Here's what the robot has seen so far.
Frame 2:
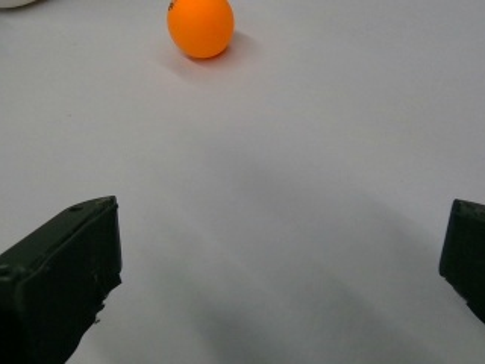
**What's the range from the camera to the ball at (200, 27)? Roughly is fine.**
~186 mm

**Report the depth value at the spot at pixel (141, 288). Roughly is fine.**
~129 mm

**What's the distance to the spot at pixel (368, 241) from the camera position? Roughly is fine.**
~133 mm

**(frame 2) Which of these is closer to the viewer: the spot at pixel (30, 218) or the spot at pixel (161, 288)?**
the spot at pixel (161, 288)

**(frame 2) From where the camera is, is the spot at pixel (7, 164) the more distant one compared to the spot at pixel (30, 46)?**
no

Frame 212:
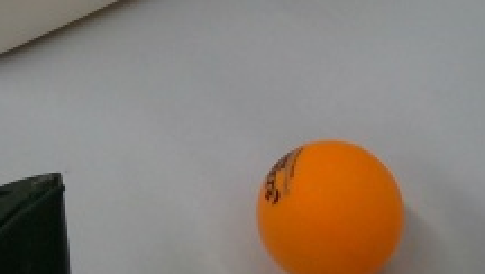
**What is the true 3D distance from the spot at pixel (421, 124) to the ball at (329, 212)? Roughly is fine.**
~77 mm

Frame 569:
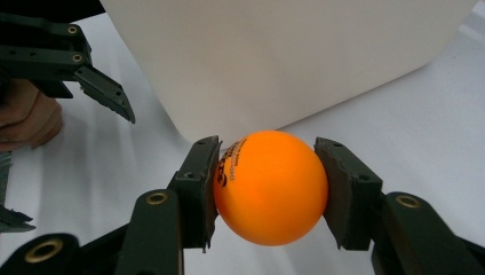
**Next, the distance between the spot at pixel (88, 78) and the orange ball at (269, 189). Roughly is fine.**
~143 mm

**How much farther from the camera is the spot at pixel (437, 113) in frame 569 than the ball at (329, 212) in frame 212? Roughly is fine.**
82 mm

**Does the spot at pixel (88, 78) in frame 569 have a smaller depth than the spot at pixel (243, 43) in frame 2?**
yes

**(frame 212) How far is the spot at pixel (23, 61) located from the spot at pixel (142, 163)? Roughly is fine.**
~84 mm

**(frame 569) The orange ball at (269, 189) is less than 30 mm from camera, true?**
no

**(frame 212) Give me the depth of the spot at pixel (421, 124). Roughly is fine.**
~178 mm

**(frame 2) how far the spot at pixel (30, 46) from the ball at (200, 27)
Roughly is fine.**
~136 mm

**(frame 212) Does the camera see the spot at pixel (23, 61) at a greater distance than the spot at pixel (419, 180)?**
yes

